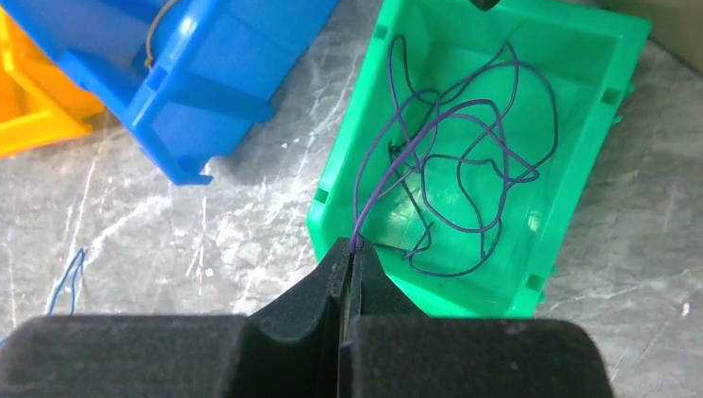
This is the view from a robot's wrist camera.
Prompt: Identify whichever of point (169, 160) and point (155, 303) lies farther from the camera.
Response: point (155, 303)

Prompt: Quick one: depth of point (462, 75), in centimetres? Number only.
Response: 26.3

Prompt: Do you think point (221, 283) or point (439, 222) is closer to the camera?
Response: point (439, 222)

Prompt: Range to point (620, 137), in centimetres? Number only.
Response: 23.9

Prompt: Estimate how far from the lens point (78, 172) is. In centimetres, please. Number only.
Response: 38.1

Prompt: Quick check: how far is point (155, 303) from point (221, 283), in centimetres? Number only.
Response: 7.1

